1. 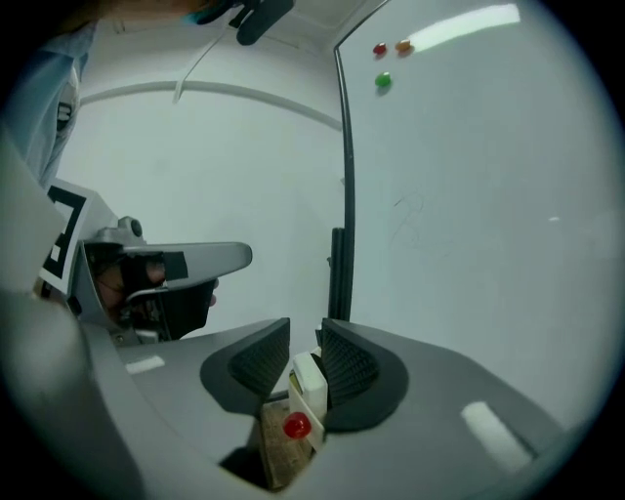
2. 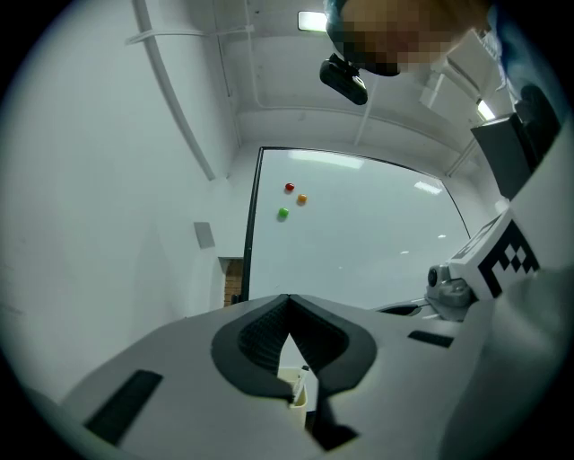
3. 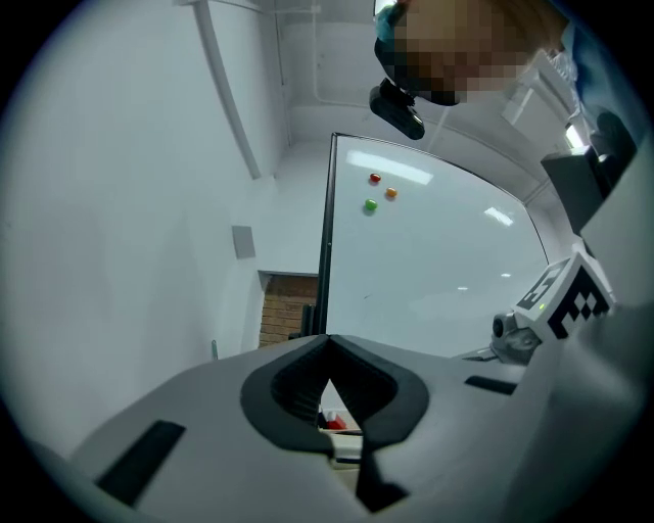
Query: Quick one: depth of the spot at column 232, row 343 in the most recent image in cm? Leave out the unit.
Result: 75.5
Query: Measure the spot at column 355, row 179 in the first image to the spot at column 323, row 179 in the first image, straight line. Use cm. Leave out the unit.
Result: 78.7
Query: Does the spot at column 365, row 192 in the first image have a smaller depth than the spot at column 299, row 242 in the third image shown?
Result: Yes.
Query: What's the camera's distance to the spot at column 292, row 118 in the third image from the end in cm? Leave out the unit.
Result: 80.1
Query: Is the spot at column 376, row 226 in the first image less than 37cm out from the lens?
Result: Yes.
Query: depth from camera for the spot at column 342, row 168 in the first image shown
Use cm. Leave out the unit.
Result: 97.7
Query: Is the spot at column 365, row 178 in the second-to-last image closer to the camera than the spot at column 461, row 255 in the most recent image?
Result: No.
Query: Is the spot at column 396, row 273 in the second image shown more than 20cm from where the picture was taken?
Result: Yes.
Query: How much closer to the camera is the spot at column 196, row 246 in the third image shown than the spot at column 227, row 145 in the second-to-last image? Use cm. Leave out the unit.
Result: 70.1
